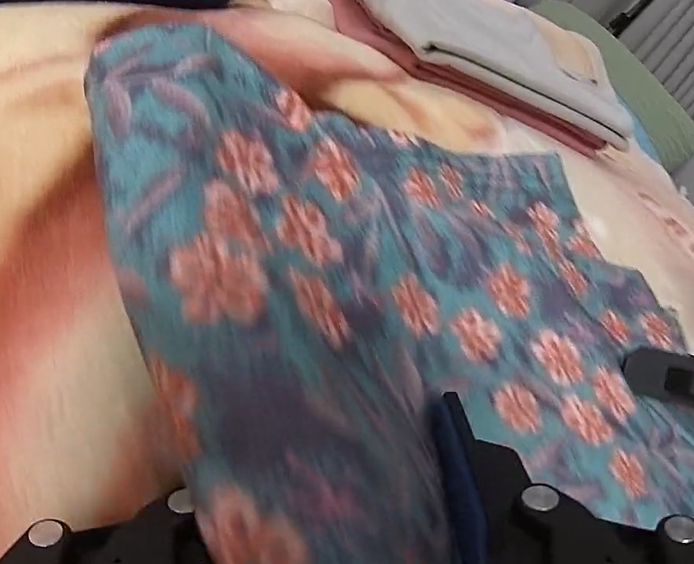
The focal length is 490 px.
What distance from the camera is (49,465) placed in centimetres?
8.1

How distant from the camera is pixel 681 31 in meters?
0.872

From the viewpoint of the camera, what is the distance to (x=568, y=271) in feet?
0.604

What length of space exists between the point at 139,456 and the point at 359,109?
170 millimetres

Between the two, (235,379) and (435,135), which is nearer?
(235,379)

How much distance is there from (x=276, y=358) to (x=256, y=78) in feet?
0.283

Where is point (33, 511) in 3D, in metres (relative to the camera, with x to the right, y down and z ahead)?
(-0.063, 0.045, 0.073)

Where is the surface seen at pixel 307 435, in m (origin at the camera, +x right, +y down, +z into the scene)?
(-0.007, 0.025, 0.076)

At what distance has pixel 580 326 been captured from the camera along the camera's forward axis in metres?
0.160

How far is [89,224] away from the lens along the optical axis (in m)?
0.121

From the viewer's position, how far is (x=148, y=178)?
92 millimetres

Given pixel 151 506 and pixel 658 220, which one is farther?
pixel 658 220

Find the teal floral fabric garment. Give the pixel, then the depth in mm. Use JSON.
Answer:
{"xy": [339, 340], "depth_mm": 97}

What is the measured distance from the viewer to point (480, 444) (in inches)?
3.64

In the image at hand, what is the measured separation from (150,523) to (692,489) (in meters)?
0.165

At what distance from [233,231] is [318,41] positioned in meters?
0.201

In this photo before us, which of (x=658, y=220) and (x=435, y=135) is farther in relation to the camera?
(x=658, y=220)

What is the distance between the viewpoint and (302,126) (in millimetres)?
133
